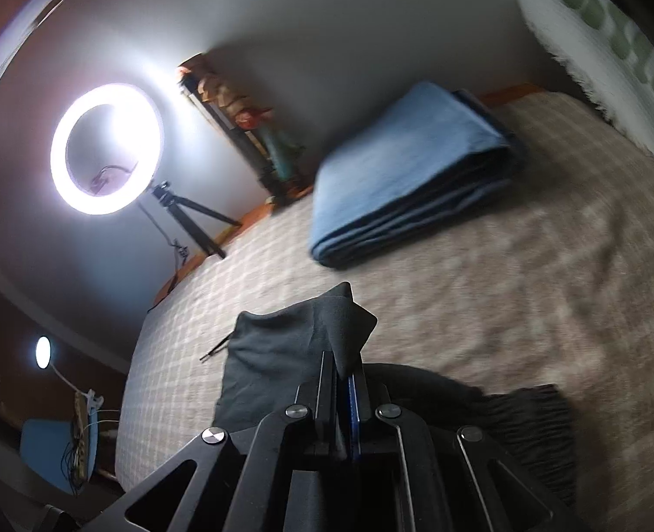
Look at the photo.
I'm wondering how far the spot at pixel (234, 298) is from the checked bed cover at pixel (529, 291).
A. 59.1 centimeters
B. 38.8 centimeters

B. 38.8 centimeters

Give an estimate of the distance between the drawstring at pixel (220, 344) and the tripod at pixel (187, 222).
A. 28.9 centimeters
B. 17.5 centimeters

A. 28.9 centimeters

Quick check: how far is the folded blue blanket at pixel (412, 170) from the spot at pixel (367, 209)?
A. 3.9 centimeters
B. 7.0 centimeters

B. 7.0 centimeters

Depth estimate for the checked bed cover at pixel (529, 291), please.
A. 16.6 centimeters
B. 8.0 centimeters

A. 16.6 centimeters

